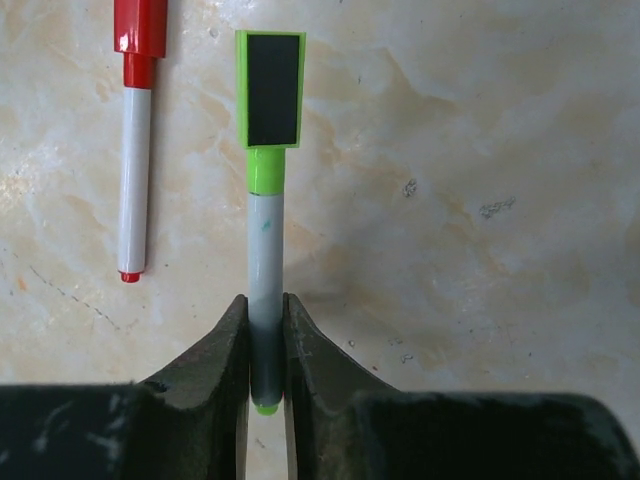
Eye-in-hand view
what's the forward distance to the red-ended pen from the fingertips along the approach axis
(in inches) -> 2.2 inches.
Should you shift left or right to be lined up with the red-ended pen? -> Left.
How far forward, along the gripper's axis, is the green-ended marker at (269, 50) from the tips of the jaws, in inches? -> 0.2 inches.
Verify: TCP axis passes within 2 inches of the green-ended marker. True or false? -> False.
